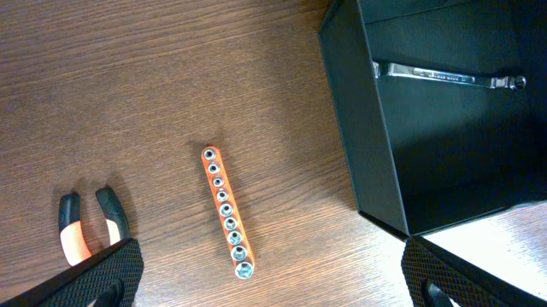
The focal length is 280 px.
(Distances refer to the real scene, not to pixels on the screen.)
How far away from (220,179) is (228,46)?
0.403 ft

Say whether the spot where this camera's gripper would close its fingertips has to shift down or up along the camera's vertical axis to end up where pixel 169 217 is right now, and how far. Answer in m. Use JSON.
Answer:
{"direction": "down", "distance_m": 0.026}

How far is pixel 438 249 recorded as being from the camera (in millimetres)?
79

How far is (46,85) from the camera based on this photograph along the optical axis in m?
0.244

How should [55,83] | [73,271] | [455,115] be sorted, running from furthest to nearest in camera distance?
[455,115], [55,83], [73,271]

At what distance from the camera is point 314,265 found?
10.60 inches

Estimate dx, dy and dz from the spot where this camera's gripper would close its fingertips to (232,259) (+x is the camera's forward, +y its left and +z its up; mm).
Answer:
(167, 39, -67)

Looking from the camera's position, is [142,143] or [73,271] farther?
[142,143]

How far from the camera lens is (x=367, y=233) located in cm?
27.3

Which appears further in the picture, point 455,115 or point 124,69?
point 455,115

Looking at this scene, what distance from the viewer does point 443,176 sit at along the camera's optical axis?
275 mm

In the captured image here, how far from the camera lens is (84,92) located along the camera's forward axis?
0.810 ft

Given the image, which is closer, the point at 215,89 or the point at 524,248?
the point at 215,89

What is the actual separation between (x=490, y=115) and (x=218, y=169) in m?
0.275

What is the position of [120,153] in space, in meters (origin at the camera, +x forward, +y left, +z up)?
(0.251, 0.140, 0.001)

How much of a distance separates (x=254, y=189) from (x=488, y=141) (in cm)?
24.1

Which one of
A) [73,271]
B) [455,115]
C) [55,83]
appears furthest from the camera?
[455,115]

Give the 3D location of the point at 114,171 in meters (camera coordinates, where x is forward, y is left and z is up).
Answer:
(0.251, 0.145, -0.016)

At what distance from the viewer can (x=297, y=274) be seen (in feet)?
0.879

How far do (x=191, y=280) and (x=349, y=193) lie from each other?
0.562ft

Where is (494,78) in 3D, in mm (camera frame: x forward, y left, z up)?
(274, -220, 75)

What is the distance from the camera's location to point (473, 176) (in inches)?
10.95

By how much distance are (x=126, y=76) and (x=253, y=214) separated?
0.171 m

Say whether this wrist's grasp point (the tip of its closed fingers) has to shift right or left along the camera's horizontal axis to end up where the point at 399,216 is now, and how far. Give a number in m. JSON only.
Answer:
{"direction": "right", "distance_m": 0.089}

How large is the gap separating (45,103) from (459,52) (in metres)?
0.393

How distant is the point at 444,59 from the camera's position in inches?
10.73

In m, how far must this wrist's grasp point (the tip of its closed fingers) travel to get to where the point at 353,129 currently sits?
0.167
